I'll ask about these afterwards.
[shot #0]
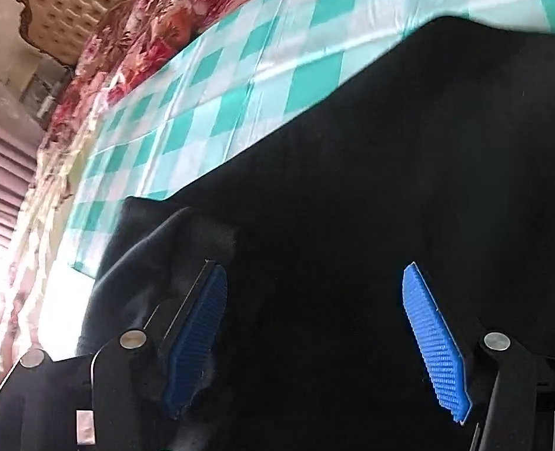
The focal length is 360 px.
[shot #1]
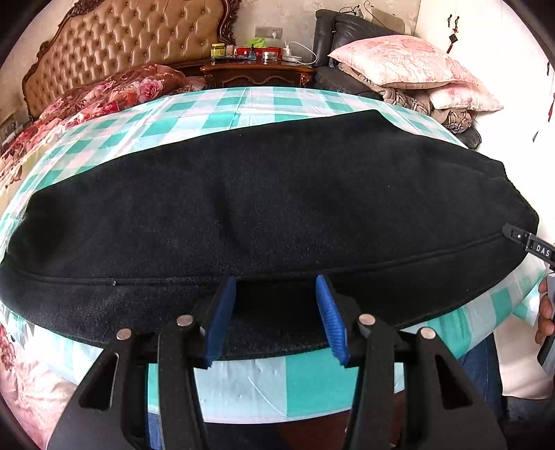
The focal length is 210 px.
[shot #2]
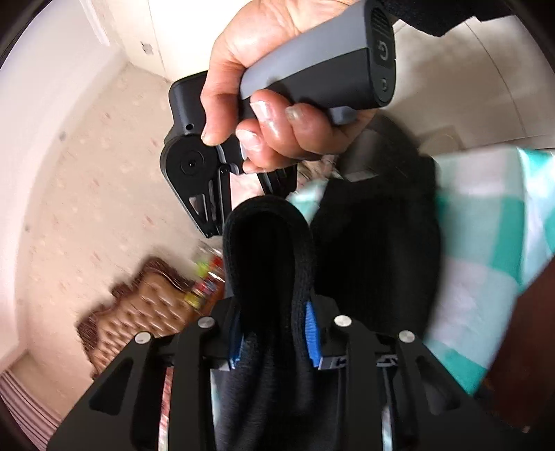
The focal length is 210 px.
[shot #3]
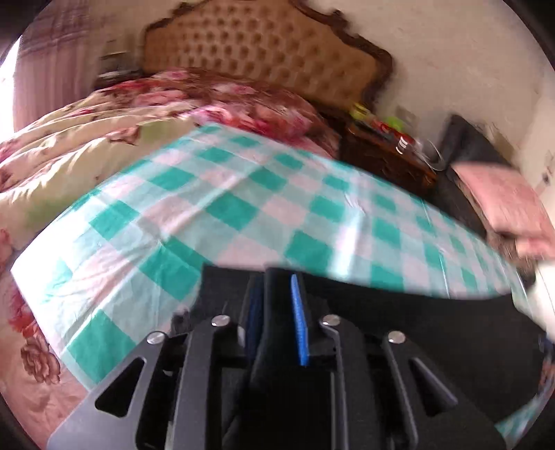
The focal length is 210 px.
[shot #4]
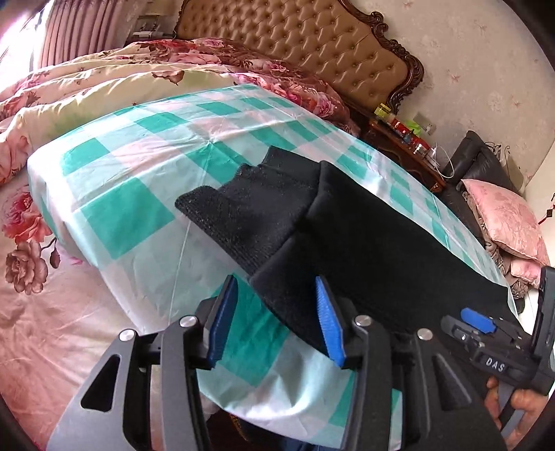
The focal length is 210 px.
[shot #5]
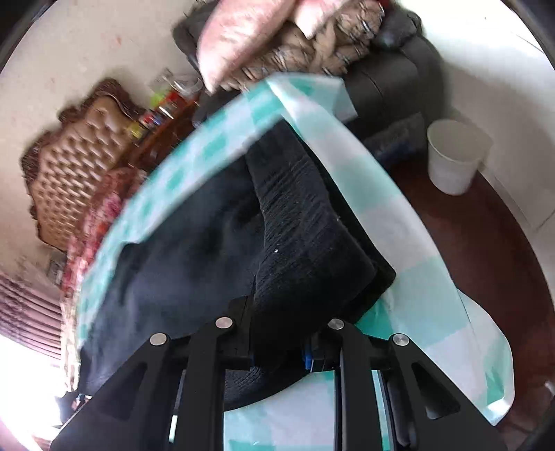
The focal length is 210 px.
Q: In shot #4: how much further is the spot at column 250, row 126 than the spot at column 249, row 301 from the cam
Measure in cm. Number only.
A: 16
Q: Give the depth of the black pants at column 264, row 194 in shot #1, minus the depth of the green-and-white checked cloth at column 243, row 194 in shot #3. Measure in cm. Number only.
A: -14
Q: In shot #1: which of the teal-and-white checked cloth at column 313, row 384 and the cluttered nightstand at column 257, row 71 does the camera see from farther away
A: cluttered nightstand
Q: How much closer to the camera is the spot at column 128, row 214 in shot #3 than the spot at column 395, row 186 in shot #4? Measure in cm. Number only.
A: 16
